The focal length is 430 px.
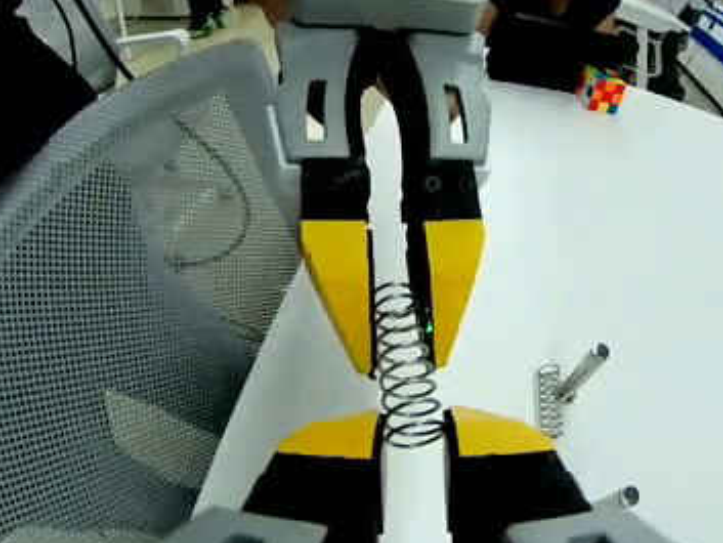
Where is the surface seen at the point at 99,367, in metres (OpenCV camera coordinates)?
(-0.163, 0.065, 0.229)

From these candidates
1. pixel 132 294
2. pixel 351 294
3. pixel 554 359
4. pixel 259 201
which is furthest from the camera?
pixel 259 201

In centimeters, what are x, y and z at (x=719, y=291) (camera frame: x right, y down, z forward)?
(35.0, 3.5, 32.1)

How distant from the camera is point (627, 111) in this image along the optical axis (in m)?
0.57

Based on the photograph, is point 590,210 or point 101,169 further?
point 590,210

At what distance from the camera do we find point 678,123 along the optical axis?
1.865ft

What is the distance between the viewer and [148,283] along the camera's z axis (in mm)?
262

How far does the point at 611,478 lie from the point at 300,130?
0.27m

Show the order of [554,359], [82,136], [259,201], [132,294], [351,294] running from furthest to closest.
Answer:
1. [259,201]
2. [554,359]
3. [132,294]
4. [82,136]
5. [351,294]

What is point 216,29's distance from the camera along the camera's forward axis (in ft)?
9.51

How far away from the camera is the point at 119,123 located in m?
0.23

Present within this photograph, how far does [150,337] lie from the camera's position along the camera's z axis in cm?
26.3

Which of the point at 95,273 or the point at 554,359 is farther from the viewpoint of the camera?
the point at 554,359

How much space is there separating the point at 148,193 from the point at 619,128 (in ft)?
1.99

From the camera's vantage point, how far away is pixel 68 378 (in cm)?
20.9

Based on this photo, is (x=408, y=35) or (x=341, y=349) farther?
(x=341, y=349)

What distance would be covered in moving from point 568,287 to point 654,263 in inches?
4.44

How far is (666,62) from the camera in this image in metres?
1.86

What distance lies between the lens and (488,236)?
1.198ft

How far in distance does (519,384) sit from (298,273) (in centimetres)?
18.0

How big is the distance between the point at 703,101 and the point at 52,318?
412.5cm

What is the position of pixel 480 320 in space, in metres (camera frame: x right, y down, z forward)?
(0.086, 0.037, 0.307)

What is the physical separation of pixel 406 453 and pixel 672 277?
0.30m
